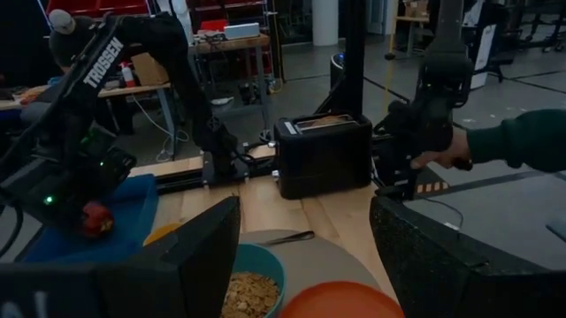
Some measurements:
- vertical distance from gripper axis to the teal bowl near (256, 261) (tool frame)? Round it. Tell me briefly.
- 0.26 m down relative to the gripper axis.
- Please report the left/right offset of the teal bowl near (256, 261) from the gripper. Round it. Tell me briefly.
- Around 0.06 m left.
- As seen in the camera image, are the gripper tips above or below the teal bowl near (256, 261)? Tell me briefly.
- The gripper tips appear above the teal bowl near (256, 261) in the camera image.
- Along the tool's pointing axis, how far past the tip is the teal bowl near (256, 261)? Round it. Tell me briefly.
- Estimated 0.29 m.
